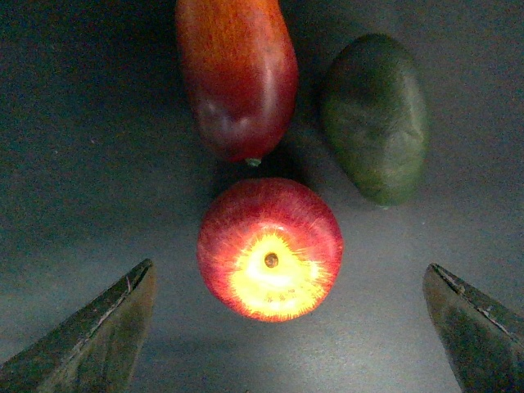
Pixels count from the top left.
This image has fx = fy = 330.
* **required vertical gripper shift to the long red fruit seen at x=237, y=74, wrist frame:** 44 millimeters up
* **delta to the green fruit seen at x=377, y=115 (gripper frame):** 49 millimeters right, 25 millimeters up, 87 millimeters forward
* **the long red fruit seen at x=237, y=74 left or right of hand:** left
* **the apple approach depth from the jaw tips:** 42 millimeters
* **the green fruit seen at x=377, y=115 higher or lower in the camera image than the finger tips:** higher
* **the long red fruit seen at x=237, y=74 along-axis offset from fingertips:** 92 millimeters
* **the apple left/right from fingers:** 4 millimeters left
